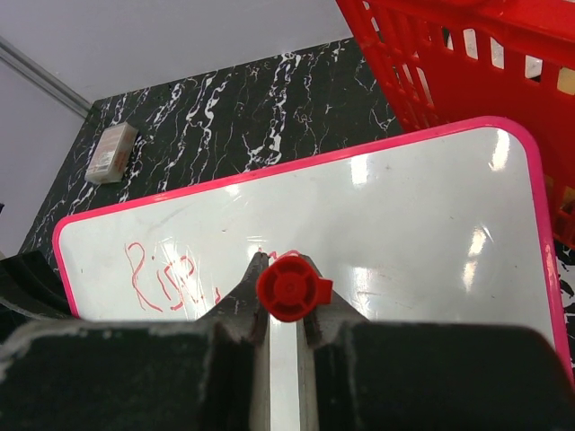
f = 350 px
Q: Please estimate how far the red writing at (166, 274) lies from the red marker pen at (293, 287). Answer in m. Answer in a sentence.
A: In the real scene, the red writing at (166, 274) and the red marker pen at (293, 287) are separated by 0.198 m, point to point.
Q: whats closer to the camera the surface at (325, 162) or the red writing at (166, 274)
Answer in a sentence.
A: Between the red writing at (166, 274) and the surface at (325, 162), the nearer to the camera turns out to be the surface at (325, 162).
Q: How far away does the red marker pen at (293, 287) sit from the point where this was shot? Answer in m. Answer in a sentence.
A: From the lens, the red marker pen at (293, 287) is about 0.086 m away.
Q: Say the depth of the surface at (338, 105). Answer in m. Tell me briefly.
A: The surface at (338, 105) sits 0.472 m from the camera.
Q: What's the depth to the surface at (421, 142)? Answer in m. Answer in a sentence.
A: The distance between the lens and the surface at (421, 142) is 0.186 m.
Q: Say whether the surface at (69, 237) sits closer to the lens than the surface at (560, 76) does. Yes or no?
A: No.
